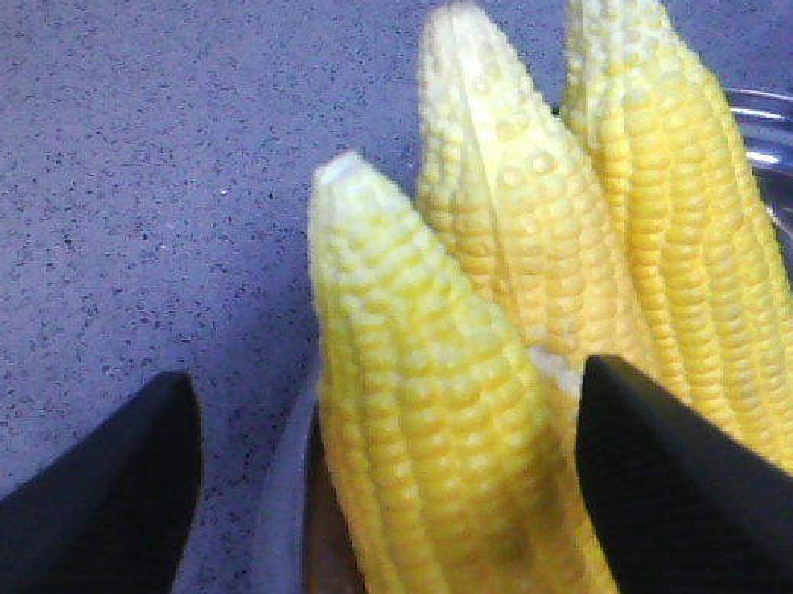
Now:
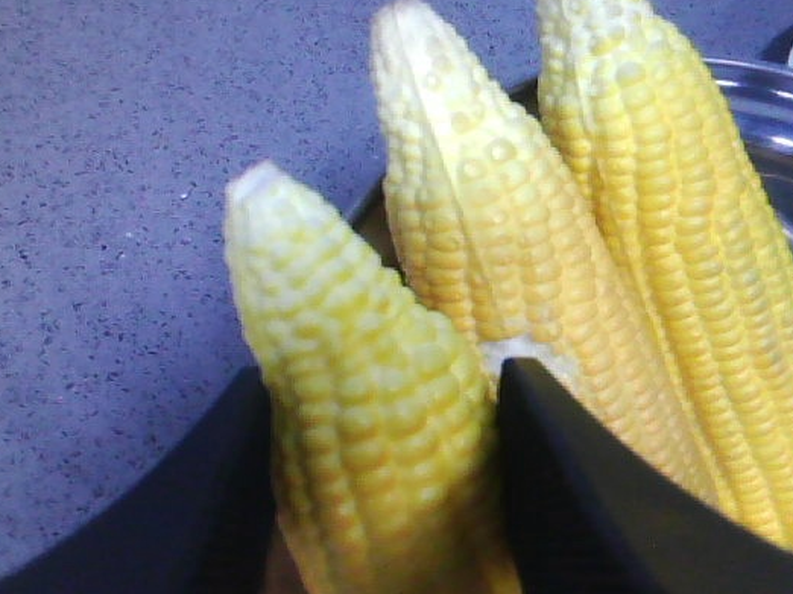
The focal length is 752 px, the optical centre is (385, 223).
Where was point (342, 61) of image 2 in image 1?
[382, 71]
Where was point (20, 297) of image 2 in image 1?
[63, 280]
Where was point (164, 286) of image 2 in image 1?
[201, 278]
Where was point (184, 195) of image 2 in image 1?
[224, 191]
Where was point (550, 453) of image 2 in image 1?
on the gripper
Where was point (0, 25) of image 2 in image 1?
[58, 18]
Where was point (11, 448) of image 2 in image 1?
[47, 425]
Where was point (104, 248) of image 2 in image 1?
[145, 238]
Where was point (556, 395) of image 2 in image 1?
on the gripper
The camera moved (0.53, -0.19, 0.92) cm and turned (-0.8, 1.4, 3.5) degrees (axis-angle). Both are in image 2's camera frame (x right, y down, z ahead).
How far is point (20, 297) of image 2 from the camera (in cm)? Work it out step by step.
Match in image 1: (63, 280)
Lens distortion: small
With the camera's turn undone = (63, 280) rotated by (0.8, -1.4, -3.5) degrees = (45, 290)
Parallax in x = 45 - 20 = 25 px
Pixels from centre = 45 - 385 = -340 px
Depth = (focal length · move right - pixels from centre · move ahead) / parallax = (752 · 0.53 - (-340) · 0.92) / 25 = (398.56 - (-312.8)) / 25 = 711.36 / 25 = 28.5 cm
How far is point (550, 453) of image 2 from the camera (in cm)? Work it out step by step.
Match in image 1: it moves with the camera, so can't triangulate
Depth by eye ≈ 9.1 cm
